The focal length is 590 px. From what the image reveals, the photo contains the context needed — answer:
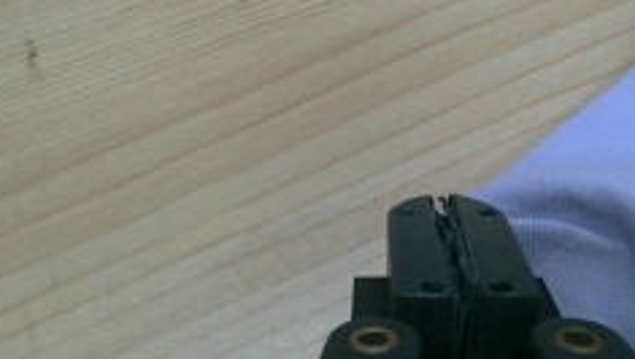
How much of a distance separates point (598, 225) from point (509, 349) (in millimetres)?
52

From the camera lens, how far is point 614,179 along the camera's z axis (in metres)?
0.112

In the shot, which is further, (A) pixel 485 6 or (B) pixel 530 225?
(A) pixel 485 6

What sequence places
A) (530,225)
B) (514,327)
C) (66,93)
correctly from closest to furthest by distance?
(514,327)
(530,225)
(66,93)

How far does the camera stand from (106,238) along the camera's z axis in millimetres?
146

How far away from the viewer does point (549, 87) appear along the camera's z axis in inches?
5.73

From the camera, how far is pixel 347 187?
0.142m

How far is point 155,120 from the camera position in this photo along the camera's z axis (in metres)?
0.160

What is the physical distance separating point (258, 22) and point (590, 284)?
113mm

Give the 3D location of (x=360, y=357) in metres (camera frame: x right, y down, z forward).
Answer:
(0.005, 0.021, 0.067)

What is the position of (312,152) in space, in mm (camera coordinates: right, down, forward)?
(-1, -7, 148)

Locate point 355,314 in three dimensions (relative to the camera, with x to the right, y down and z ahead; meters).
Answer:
(0.006, 0.020, 0.085)

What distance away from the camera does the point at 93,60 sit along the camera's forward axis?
0.567 ft

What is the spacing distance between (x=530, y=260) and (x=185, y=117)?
95 millimetres

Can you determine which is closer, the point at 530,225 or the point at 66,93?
the point at 530,225

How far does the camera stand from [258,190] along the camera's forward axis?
0.478 feet

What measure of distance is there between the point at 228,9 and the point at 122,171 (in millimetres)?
56

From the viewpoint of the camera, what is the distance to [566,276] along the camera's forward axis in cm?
11.1

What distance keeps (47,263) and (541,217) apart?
0.115 m

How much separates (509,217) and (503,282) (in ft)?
0.160

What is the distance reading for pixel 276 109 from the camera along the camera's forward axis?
15.6cm

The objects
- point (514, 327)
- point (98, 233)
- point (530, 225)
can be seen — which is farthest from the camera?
point (98, 233)

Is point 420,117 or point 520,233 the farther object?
point 420,117
